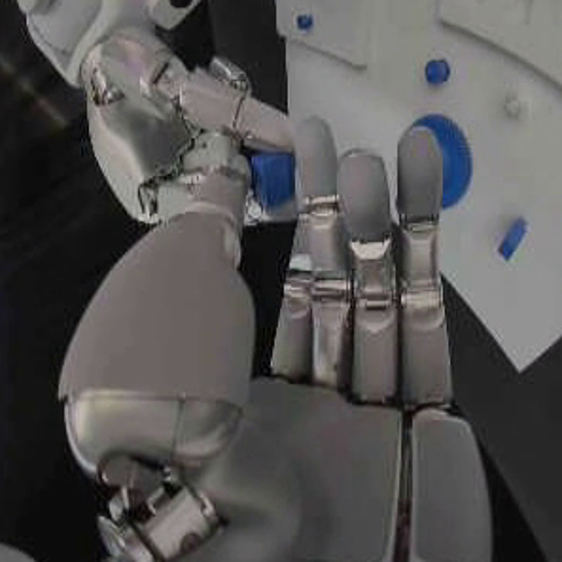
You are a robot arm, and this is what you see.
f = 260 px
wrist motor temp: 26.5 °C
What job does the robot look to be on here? Handling blue parts at a white board
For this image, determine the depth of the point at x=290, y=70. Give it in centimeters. 29.2 cm.
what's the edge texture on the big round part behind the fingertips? Ridged, like fine teeth
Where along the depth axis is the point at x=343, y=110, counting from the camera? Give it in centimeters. 24.5 cm.
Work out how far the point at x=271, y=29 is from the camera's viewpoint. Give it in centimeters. 28.1 cm.
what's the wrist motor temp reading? 26.5 °C
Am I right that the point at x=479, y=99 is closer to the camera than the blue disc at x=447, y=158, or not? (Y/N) Y.
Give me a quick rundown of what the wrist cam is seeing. A grey robotic hand with metallic joints fills most of the foreground, with another robotic hand or part at the upper left. Behind the fingers is a white board with several blue parts on it, including a round one with a ridged edge. The surface around the board is dark.
